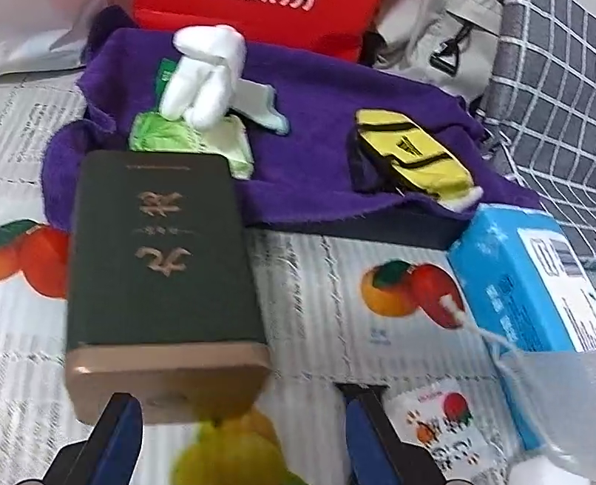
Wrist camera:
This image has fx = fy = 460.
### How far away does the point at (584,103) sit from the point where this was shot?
roughly 44.2 cm

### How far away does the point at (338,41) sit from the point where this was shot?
roughly 41.8 cm

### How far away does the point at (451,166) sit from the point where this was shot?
roughly 34.2 cm

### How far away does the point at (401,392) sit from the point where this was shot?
roughly 24.4 cm

